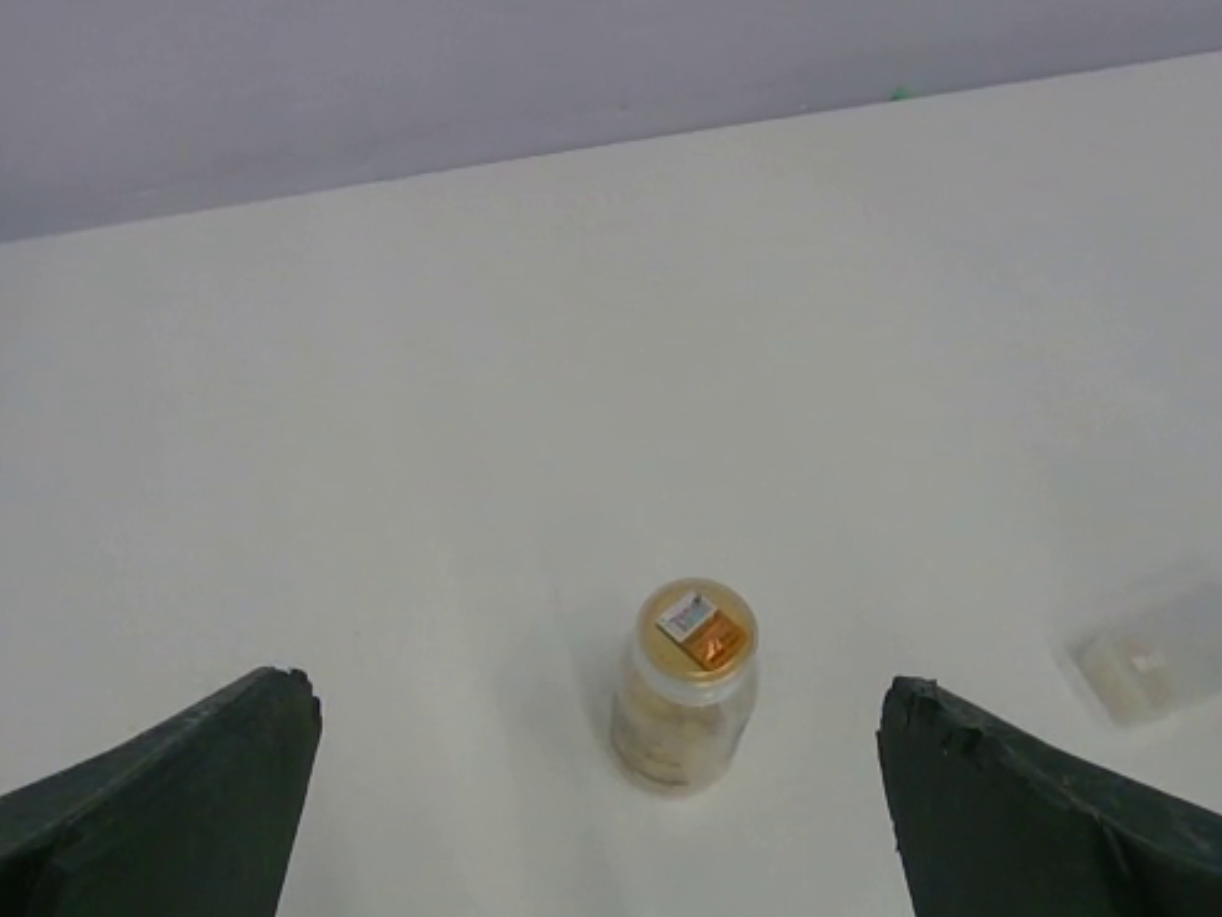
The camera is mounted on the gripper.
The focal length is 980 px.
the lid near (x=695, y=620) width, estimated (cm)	3.8
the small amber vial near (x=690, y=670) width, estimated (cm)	4.5
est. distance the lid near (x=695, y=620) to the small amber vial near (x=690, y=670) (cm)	1.6
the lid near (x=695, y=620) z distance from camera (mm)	310
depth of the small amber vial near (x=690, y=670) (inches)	12.0
